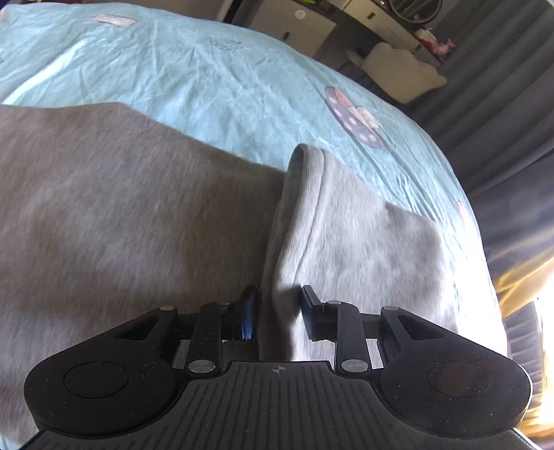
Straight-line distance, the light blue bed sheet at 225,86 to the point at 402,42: 1.449 m.
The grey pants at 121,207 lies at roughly 0.135 m from the camera.
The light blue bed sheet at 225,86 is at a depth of 0.264 m.
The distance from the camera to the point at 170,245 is 0.145 m.
